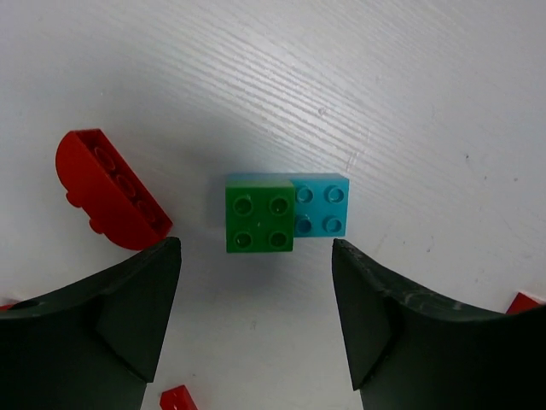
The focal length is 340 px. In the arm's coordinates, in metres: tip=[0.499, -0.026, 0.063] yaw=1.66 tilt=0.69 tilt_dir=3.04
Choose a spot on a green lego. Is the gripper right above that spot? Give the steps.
Green lego: pixel (260, 213)
Where the gripper would land: (253, 242)
Gap right in the picture ~ 0.003 m
Gap up in the picture ~ 0.013 m
Picture right, in the arm's axes = (cos(yaw), sin(yaw)) = (cos(1.66), sin(1.66)) = (-0.089, 0.996)
Picture up, in the arm's axes = (-sin(yaw), cos(yaw)) = (-0.996, -0.089)
Move = gap right * picture right + gap up * picture up = 0.003 * (-0.089, 0.996) + 0.013 * (-0.996, -0.089) = (-0.013, 0.002) m
Target = tip + move = (0.499, -0.026) + (-0.013, 0.002) = (0.486, -0.024) m
Length of the move = sqrt((-0.013)**2 + 0.002**2) = 0.013 m
Lined up (within 0.02 m)? 0.013 < 0.02, so yes
